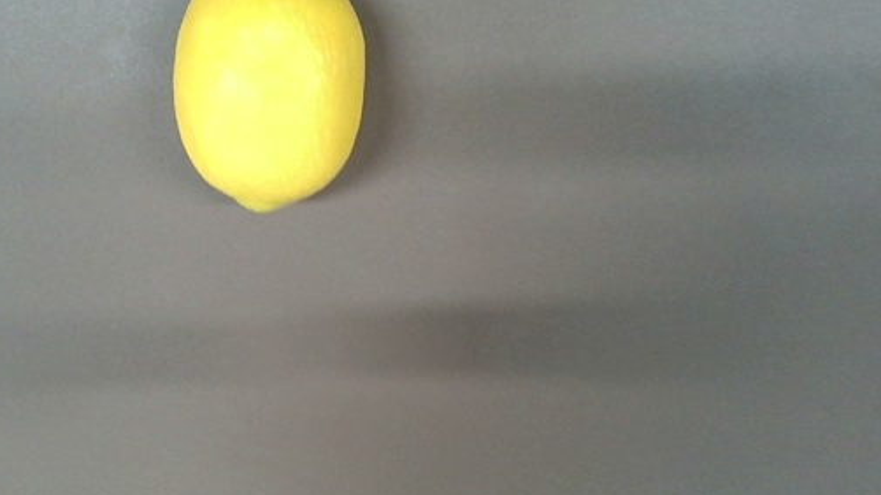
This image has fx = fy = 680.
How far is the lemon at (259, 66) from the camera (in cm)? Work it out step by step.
Real span ≈ 6.0 cm
Edge pixels: (174, 66), (364, 66)
Apparent span = 364 - 174 = 190 px
Distance = focal length · real span / apparent span = 680 · 6.0 / 190 = 21.5 cm
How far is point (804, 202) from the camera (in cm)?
25.5
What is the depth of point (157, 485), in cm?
32.0
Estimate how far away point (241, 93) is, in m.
0.203
